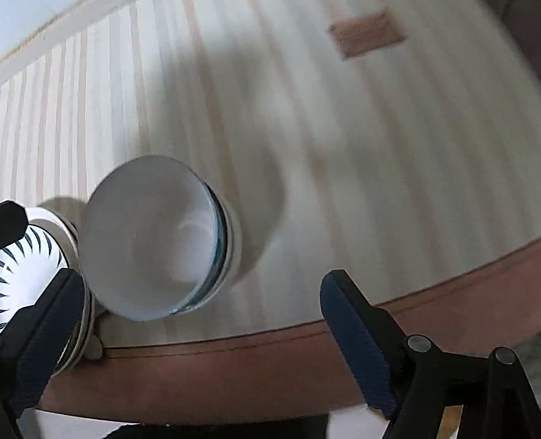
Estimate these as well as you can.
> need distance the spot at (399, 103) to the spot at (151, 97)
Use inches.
It comes to 11 in.
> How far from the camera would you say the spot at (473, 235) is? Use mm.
Somewhere near 258 mm.
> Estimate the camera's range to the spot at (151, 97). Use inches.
That's 14 in.
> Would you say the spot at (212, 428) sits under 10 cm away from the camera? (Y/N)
N
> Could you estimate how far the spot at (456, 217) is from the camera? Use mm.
264 mm or so.
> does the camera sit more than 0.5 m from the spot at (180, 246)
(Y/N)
N
